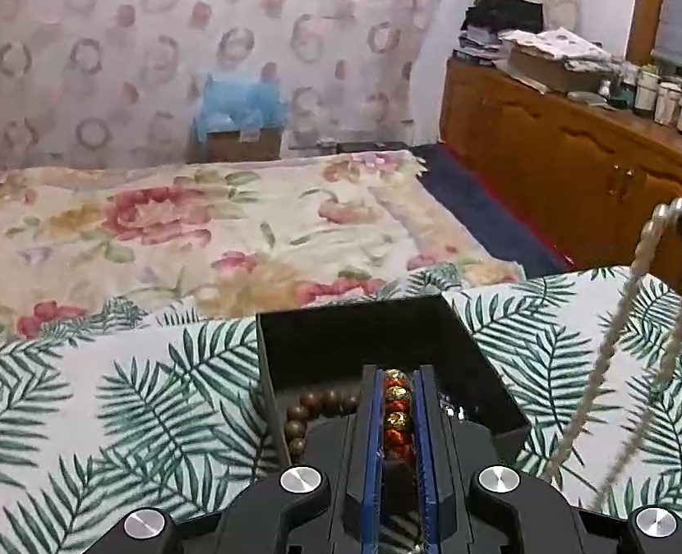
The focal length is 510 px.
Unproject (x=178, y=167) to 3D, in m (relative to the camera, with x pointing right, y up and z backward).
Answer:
(-0.468, 0.307, -1.371)

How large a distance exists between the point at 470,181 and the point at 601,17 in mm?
1167

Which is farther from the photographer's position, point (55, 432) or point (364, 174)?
point (364, 174)

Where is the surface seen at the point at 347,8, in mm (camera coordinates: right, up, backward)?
(2, 1141, -1944)

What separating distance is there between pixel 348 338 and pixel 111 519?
7.60 inches

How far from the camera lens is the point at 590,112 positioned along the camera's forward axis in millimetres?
1502

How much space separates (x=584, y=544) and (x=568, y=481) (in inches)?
9.81

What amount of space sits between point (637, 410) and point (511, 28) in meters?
2.076

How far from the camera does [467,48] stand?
2144 mm

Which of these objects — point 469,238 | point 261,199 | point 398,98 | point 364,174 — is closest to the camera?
point 469,238

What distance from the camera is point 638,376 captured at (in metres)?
0.358

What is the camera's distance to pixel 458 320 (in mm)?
321

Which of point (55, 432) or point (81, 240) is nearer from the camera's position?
point (55, 432)

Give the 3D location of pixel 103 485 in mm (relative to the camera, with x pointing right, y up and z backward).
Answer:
(-143, -123, -258)

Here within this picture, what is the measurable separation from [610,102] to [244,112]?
144.9cm

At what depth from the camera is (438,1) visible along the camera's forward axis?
2.026 m

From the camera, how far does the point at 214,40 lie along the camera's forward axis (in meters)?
1.877

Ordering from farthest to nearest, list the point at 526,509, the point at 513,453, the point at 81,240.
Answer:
the point at 81,240 > the point at 513,453 > the point at 526,509

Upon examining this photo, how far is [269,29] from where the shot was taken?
1927 millimetres

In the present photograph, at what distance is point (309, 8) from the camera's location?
191.2 cm

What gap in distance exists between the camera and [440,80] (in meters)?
2.275

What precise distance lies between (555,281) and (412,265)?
0.559 m

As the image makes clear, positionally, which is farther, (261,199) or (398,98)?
(398,98)
